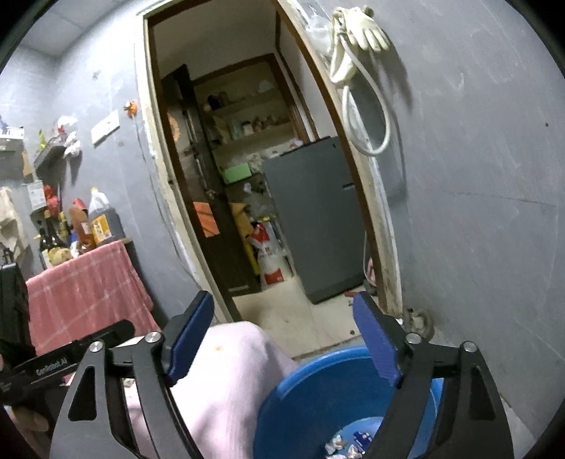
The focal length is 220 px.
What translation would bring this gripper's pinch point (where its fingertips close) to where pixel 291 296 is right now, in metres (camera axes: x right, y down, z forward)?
(0.075, 0.374, 1.288)

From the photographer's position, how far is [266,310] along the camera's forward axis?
1360 millimetres

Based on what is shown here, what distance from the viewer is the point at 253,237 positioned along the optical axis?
167.8 centimetres

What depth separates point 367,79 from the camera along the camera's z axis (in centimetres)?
50.4

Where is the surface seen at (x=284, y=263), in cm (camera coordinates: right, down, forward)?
(3.1, 22.0, 171.6)

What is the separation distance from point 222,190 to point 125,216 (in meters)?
0.926

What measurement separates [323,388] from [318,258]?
2.829 feet

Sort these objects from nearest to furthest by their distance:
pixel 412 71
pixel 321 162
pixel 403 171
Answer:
pixel 412 71 → pixel 403 171 → pixel 321 162

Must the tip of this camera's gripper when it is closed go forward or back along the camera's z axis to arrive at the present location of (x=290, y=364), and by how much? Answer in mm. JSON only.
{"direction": "forward", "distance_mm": 224}

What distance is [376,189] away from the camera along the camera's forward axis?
0.717m

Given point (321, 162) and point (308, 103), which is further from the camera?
point (308, 103)

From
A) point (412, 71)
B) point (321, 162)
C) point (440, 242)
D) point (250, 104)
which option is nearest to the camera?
point (412, 71)

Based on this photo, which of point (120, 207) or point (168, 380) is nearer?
point (168, 380)

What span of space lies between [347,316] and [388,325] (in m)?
1.046

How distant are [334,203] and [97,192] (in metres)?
1.119

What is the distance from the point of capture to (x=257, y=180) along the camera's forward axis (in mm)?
1661

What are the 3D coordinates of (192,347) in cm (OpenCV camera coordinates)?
(-3.8, 4.9, 8.0)

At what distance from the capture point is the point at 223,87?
175.5 cm

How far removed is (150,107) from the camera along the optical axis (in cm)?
63.2

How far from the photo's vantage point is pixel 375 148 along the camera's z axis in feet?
2.202

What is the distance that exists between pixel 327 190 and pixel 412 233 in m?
0.495

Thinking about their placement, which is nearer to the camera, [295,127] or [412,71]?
[412,71]

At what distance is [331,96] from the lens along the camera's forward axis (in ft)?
2.267

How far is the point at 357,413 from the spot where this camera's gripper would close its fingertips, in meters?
0.451

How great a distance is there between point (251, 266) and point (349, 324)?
3.157 ft

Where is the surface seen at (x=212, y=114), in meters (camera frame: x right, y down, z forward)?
(-0.644, -1.159, 1.774)

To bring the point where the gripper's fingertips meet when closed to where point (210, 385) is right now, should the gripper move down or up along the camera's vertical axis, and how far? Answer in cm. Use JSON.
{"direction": "down", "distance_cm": 15.6}
